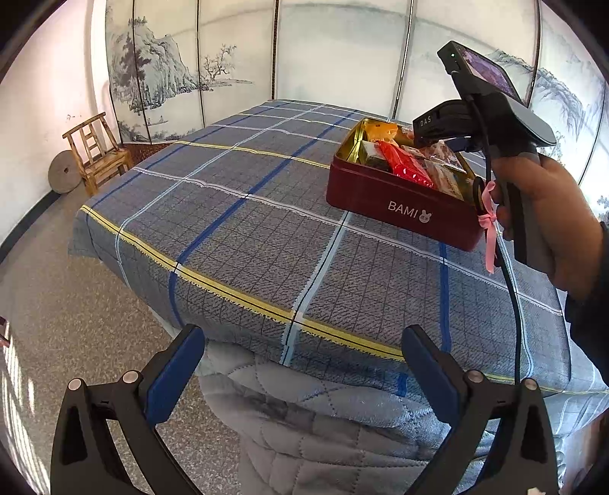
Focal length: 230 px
### Need the closer of the red tin at (400, 202) and pixel (243, 289) to the camera.
A. the red tin at (400, 202)
B. pixel (243, 289)
B

### How much further away from here is pixel (360, 127) than pixel (414, 266)?
A. 148 mm
B. 73 mm
C. 35 mm
D. 17 mm
A

### how far away is pixel (244, 176) from the camera in this shot
A. 270 mm
B. 125 mm
A

### Depth-wise, pixel (165, 398) or pixel (445, 273): which comes first?
A. pixel (165, 398)
B. pixel (445, 273)
A

### Estimate the camera's range to pixel (401, 433).
A. 39 mm
B. 59 mm
C. 133 mm
D. 88 mm
C

### Please estimate how far pixel (165, 398) lies from the red tin at (400, 202).
A. 225 mm
B. 106 mm
A

### Say how far pixel (244, 176) is from pixel (360, 127).
A. 381 mm
B. 119 mm
C. 213 mm
C

